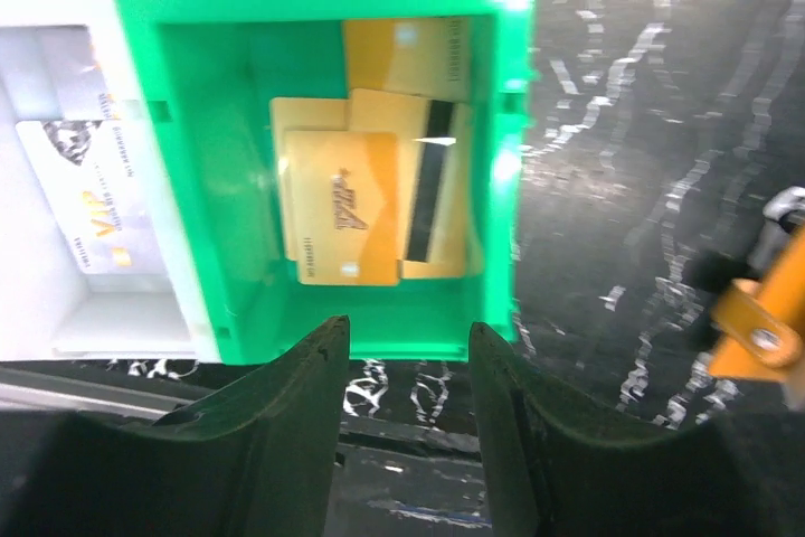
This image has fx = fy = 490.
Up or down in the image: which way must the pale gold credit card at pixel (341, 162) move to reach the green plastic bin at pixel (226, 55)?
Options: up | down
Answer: up
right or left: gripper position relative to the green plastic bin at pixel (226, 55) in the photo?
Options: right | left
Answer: right
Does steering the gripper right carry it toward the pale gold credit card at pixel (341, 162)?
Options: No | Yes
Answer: No
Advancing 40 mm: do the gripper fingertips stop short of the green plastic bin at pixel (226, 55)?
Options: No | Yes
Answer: Yes
